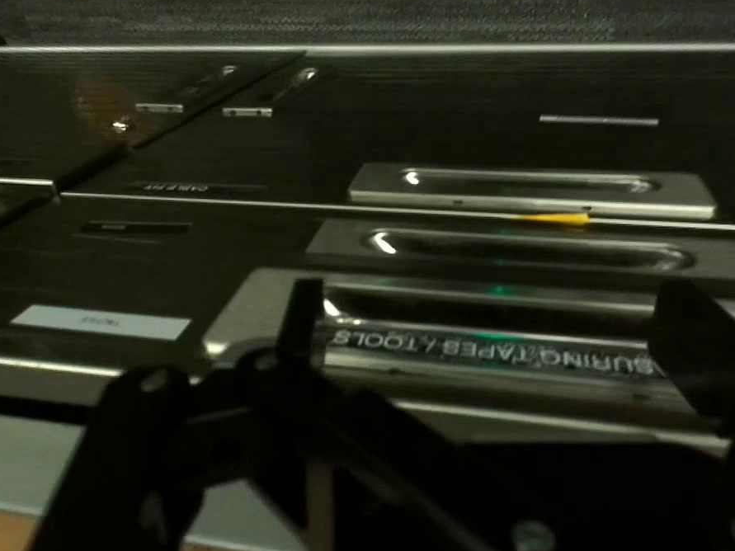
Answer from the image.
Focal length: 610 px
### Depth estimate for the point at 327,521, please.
10.1 centimeters.

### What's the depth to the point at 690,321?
Close to 14.2 centimeters.

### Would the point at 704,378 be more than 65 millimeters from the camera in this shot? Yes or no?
Yes.

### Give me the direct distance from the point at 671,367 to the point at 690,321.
Straight line: 1.5 centimeters.

